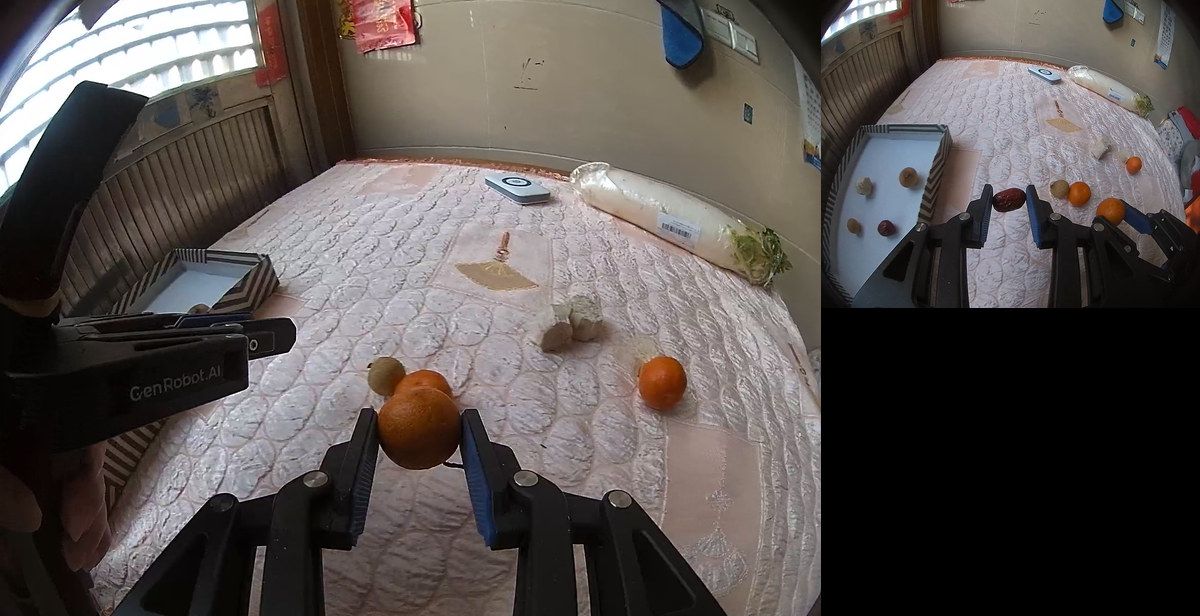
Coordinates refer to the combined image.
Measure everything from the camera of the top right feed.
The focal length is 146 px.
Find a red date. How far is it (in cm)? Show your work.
Location: (1009, 199)
Endpoints: (1006, 189), (1012, 211)
Size in pixels = √((1012 − 1006)² + (211 − 189)²) = 23 px
Actual size ≈ 1.9 cm
Distance = focal length × actual size / size in pixels = 146 × 1.9 / 23 = 12.1 cm
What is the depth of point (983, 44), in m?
0.545
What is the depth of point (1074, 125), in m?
0.267
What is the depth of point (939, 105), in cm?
27.2
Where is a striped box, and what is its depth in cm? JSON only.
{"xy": [934, 170], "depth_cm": 15.5}
